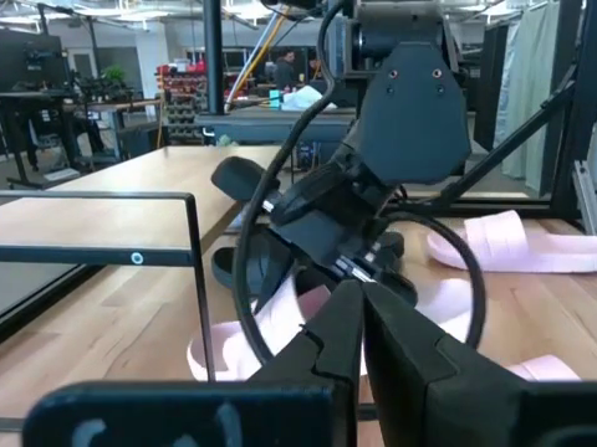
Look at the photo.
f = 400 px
Q: Camera distance of the surface at (439, 332)?
A) 7.3 centimetres
B) 14.6 centimetres
A: A
Q: How much farther than the surface at (100, 399) is the surface at (86, 366) from the camera?
A) 16.8 centimetres
B) 34.6 centimetres
A: B
Q: Is the camera more than 12 centimetres away from the surface at (382, 378)?
A) Yes
B) No
A: B
Q: Of the surface at (192, 322) and the surface at (61, 256), which is a longer way from the camera?
A) the surface at (61, 256)
B) the surface at (192, 322)
A: B
Q: What is the distance between the surface at (61, 256) and the surface at (382, 378), measured point to point?
A) 24.6 centimetres
B) 16.1 centimetres
A: A
Q: Please tell me the depth of the surface at (168, 255) as seen from the camera.
A) 89.7 centimetres
B) 59.0 centimetres
C) 38.9 centimetres
D) 25.6 centimetres
A: D
Q: Compute the norm of the vector from the surface at (439, 332) to the surface at (100, 399).
A) 2.4 centimetres
B) 3.7 centimetres
C) 8.9 centimetres
D) 5.7 centimetres
A: D
